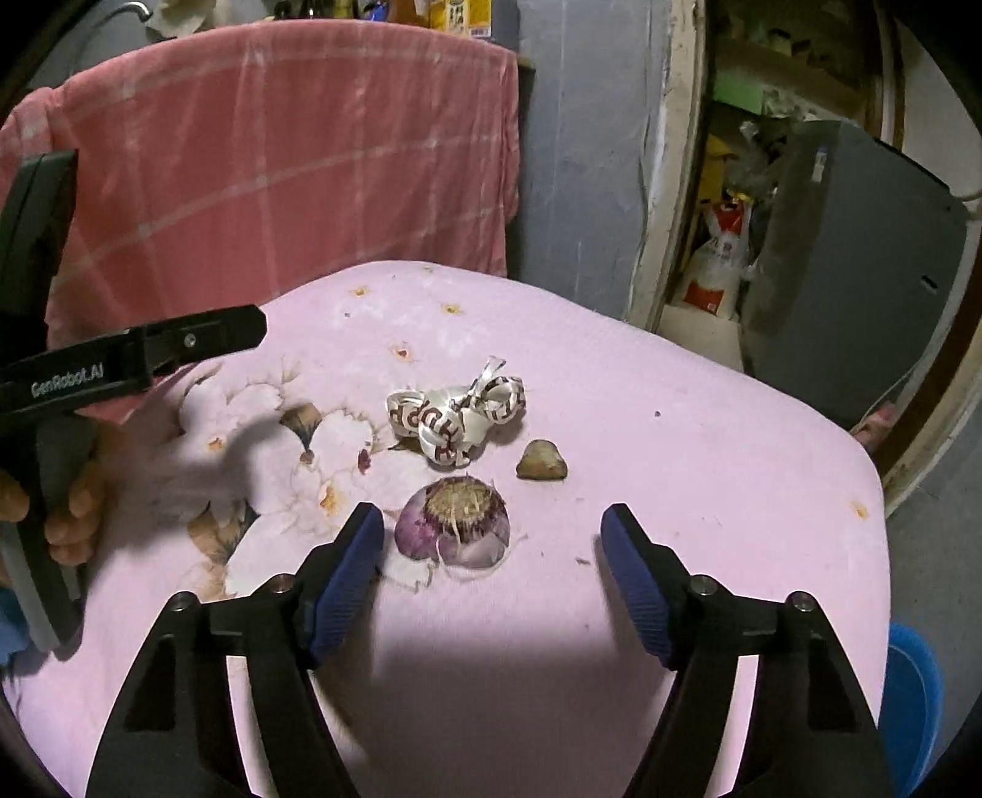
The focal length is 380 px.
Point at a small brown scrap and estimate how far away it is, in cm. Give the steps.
Location: (541, 462)
Edge pixels: (520, 460), (564, 460)
Apparent size = 564 − 520 = 44 px
True size ≈ 1.8 cm
Depth = focal length × true size / apparent size = 380 × 1.8 / 44 = 15.5 cm
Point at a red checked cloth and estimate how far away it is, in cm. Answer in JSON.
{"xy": [275, 159], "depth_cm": 21.3}
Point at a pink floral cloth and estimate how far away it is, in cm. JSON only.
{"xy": [706, 466], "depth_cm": 15.0}
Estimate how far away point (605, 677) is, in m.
0.089
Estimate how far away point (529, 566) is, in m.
0.121
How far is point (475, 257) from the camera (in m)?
0.505
